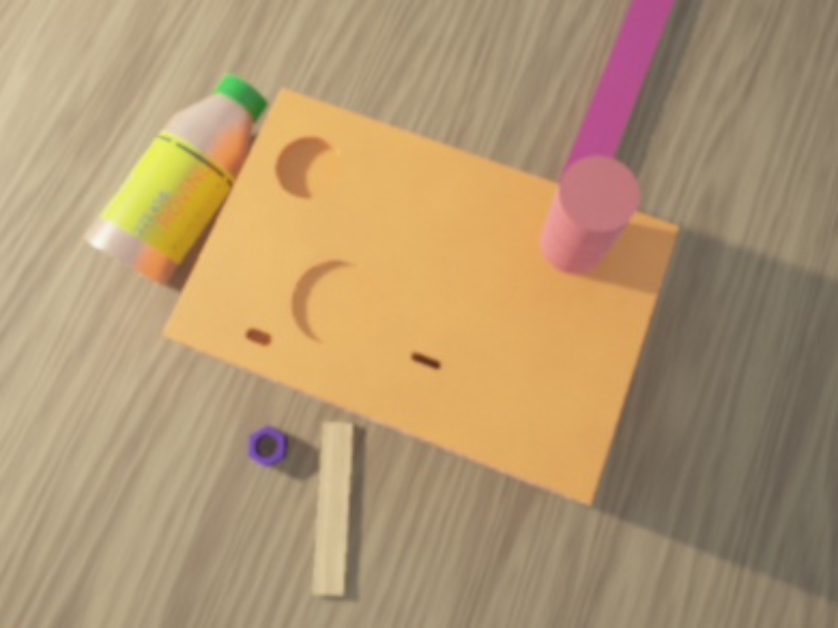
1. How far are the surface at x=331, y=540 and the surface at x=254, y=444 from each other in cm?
6.7 centimetres
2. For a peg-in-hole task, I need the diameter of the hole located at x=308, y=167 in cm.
3.4 centimetres
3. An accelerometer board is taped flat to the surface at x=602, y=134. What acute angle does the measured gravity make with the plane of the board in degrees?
90 degrees
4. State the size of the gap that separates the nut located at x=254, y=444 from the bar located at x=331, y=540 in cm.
2.0 centimetres
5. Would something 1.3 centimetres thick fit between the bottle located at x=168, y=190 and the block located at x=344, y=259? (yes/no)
yes
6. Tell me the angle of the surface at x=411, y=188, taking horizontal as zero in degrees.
0 degrees
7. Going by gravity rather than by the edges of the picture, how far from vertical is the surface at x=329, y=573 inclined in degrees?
90 degrees
